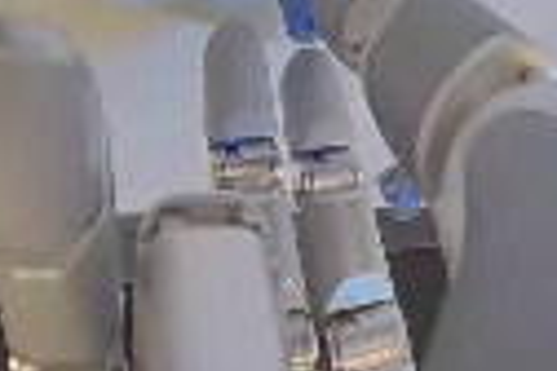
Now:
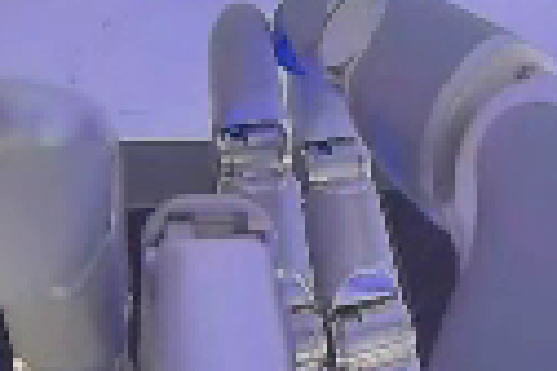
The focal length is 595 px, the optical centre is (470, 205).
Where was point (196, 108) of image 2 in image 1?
[198, 172]
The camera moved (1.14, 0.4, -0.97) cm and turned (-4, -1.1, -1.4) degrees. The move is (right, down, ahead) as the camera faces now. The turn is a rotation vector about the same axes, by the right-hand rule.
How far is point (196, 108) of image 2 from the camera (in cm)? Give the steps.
Same point in image 1: (198, 172)
Lens distortion: too large to triangulate
Depth by eye ≈ 23.8 cm
